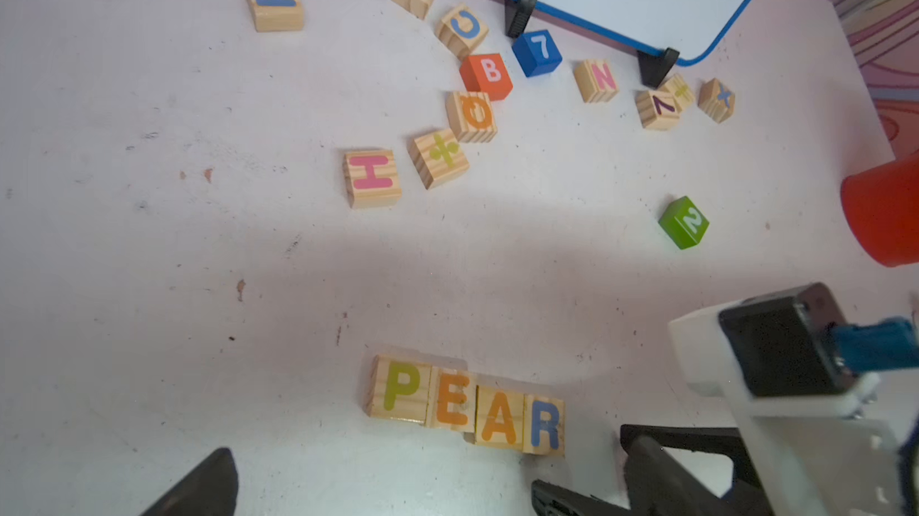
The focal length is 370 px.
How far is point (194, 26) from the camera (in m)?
0.225
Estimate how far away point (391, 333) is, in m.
0.216
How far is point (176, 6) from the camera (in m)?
0.224
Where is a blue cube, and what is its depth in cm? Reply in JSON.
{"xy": [535, 49], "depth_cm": 29.7}
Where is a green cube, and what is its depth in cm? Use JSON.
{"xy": [683, 221], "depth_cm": 30.3}
